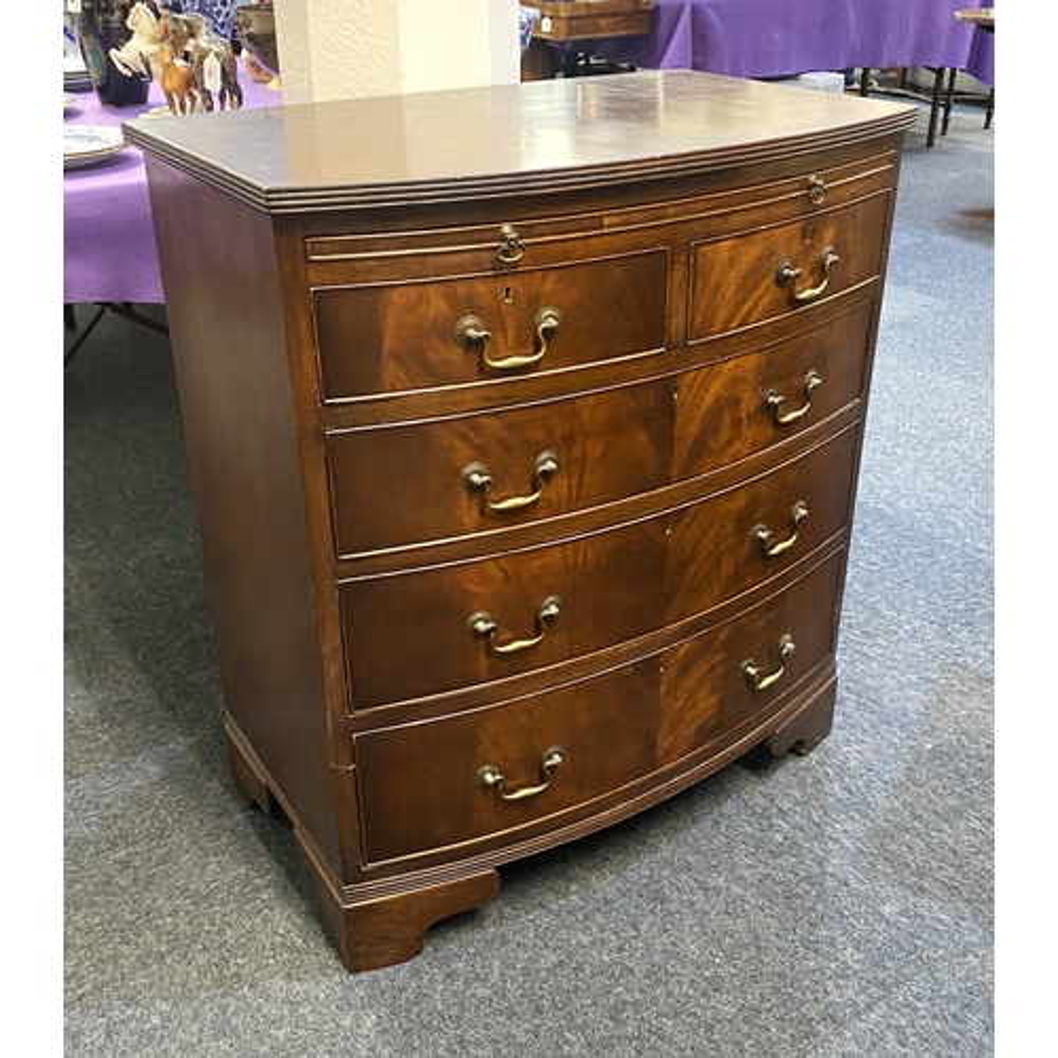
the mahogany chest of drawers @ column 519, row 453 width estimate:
75 centimeters
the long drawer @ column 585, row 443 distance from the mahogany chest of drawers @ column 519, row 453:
8 centimeters
